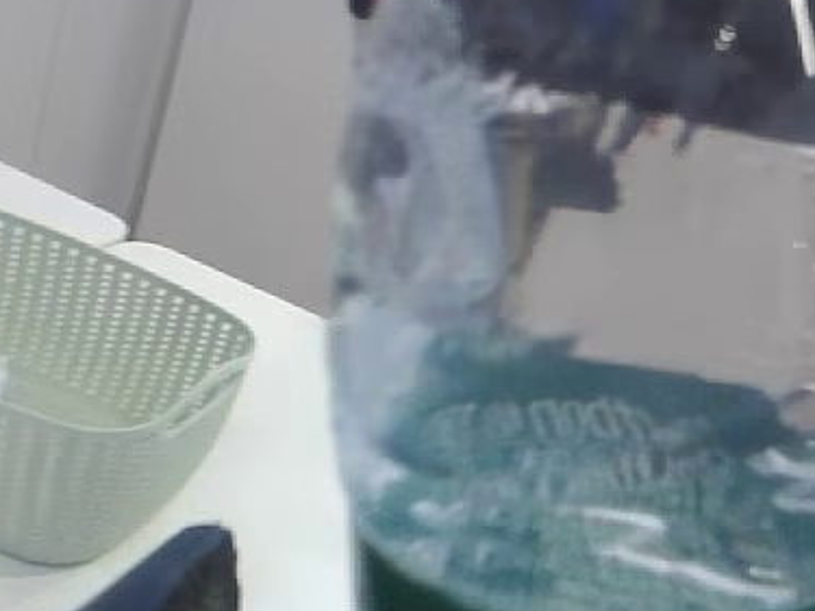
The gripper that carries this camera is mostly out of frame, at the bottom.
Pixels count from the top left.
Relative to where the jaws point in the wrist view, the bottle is 5 cm up.
